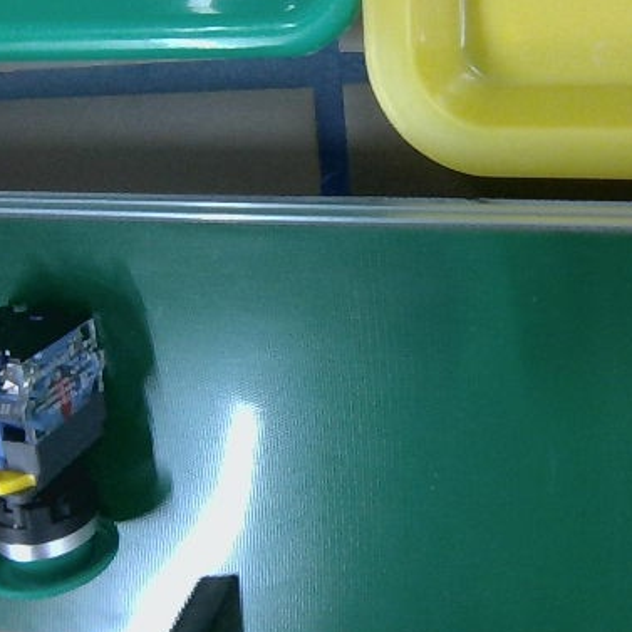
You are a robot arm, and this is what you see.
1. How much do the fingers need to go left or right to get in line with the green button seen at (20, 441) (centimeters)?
Close to 11.5 centimeters left.
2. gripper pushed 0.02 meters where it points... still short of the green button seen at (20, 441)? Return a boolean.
True
